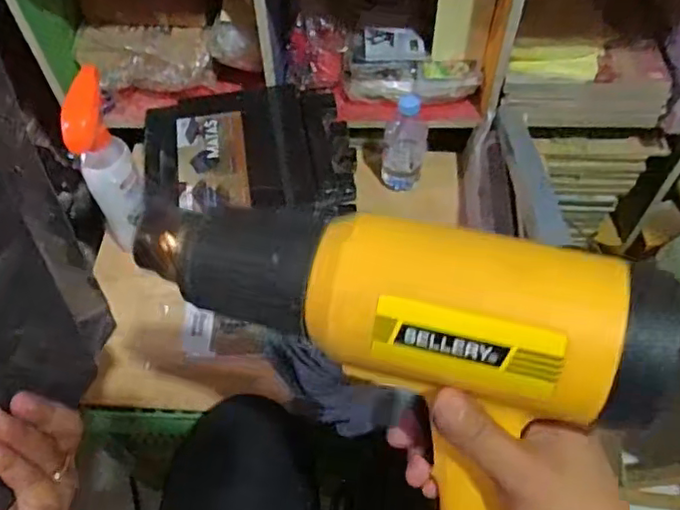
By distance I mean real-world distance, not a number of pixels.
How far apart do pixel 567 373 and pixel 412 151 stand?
593 mm

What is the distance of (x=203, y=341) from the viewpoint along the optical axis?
0.73 meters

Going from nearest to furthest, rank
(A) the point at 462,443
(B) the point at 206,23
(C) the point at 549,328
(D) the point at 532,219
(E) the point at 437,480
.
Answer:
(C) the point at 549,328
(A) the point at 462,443
(E) the point at 437,480
(D) the point at 532,219
(B) the point at 206,23

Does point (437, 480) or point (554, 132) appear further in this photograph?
point (554, 132)

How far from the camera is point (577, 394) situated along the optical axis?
237 millimetres

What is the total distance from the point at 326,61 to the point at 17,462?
66.8cm

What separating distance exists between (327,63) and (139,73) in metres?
0.27

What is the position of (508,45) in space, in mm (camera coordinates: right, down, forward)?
(203, -253, 739)

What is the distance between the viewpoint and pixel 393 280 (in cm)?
25.0

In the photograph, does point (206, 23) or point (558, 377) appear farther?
point (206, 23)

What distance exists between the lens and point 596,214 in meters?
0.99

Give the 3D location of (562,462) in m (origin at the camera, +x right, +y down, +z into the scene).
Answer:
(0.096, 0.089, 0.266)

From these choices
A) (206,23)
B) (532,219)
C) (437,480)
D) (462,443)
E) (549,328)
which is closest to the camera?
(549,328)

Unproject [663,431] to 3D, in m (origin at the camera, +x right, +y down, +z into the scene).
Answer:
(0.434, 0.237, 0.832)

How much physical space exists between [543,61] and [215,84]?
455 mm

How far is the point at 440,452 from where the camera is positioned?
0.29m

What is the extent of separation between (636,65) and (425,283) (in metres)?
0.68

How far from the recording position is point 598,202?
3.152ft

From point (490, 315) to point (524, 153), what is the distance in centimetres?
52.1

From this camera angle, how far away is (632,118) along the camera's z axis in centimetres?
82.2

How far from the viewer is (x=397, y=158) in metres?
0.80

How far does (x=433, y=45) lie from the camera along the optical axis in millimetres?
829

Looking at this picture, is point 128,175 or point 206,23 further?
point 206,23
